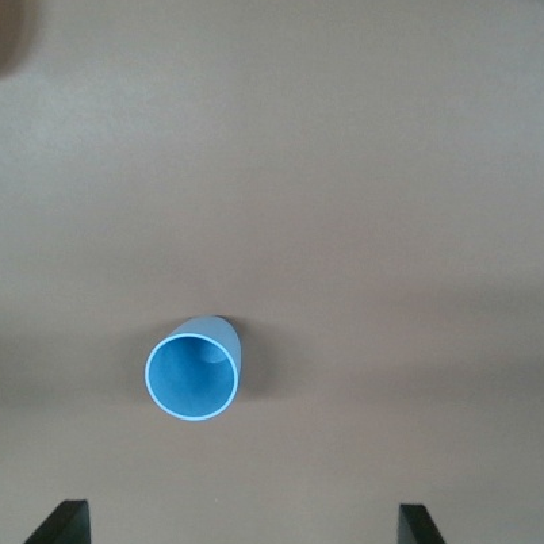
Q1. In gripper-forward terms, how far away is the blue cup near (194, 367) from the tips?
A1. Approximately 35.7 cm

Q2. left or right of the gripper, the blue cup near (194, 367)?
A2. Left

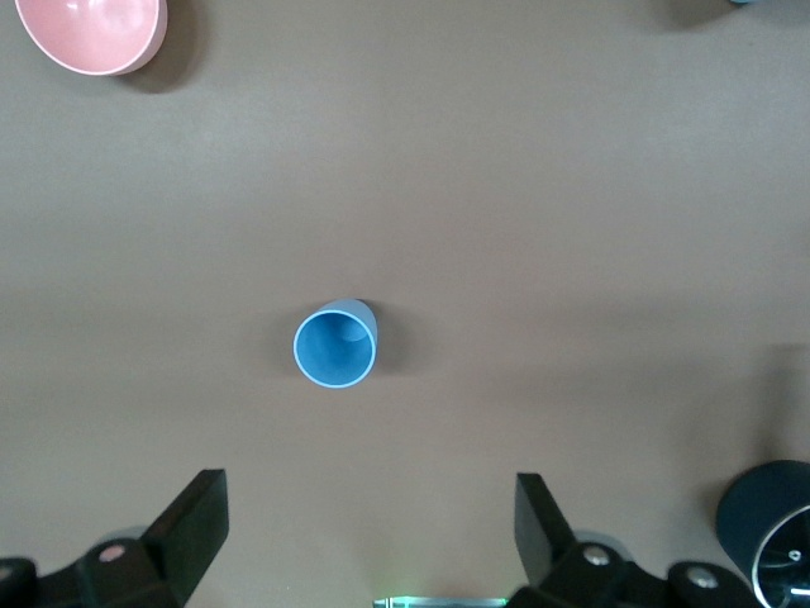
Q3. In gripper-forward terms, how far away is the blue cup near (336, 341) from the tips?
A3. Approximately 38.7 cm

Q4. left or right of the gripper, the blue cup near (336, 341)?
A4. Left

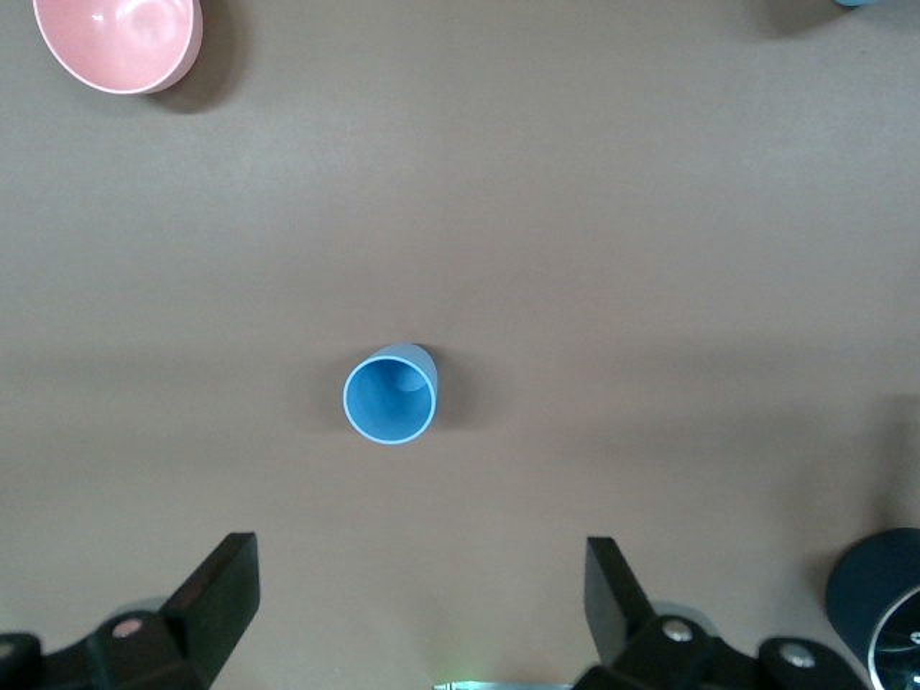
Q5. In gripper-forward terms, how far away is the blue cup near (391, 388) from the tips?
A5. Approximately 39.4 cm

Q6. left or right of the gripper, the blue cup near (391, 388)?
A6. Left

